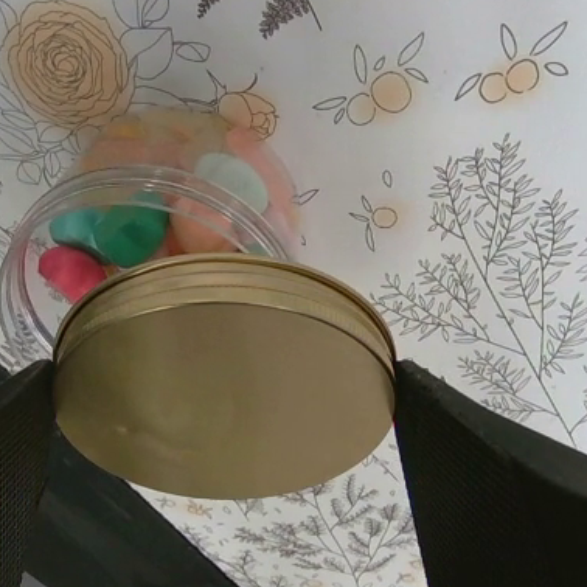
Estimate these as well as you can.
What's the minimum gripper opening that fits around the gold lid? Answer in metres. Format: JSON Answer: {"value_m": 0.074}
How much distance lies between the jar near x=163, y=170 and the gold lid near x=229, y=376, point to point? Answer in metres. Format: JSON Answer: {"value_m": 0.054}
